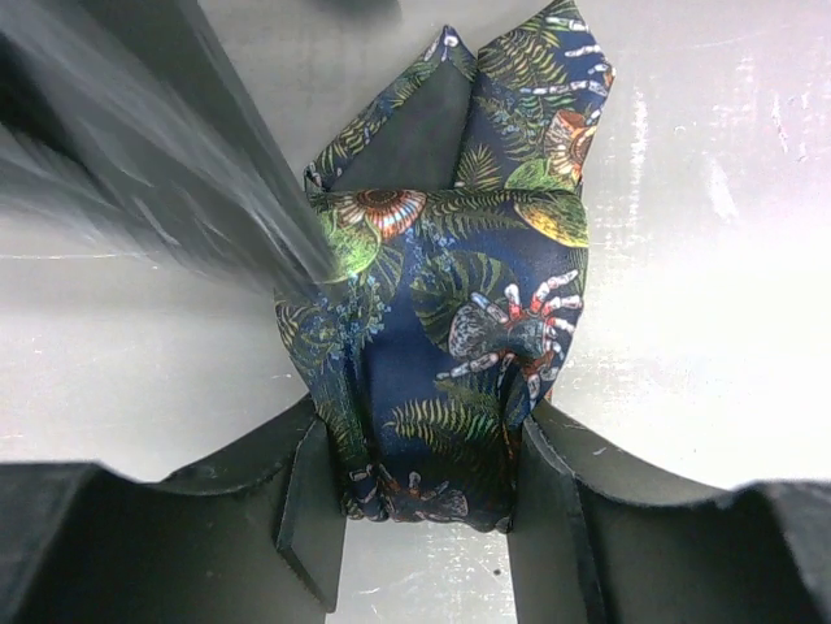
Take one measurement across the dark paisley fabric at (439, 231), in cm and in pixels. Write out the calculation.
Actual size ≈ 12.5 cm
Edges: (400, 520), (464, 47)
Size in pixels = √((464 − 400)² + (520 − 47)²) = 477 px
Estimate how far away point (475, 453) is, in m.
0.111
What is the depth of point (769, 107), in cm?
14.0
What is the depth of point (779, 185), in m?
0.142
